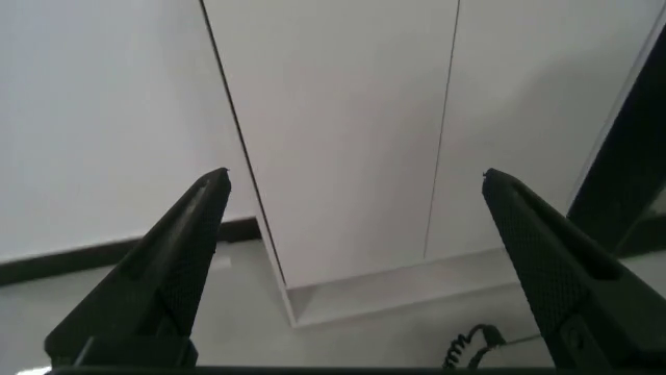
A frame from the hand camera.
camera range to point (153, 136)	52.8 cm.
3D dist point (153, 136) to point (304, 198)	31.4 cm.
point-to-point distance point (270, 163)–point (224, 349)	34.9 cm.
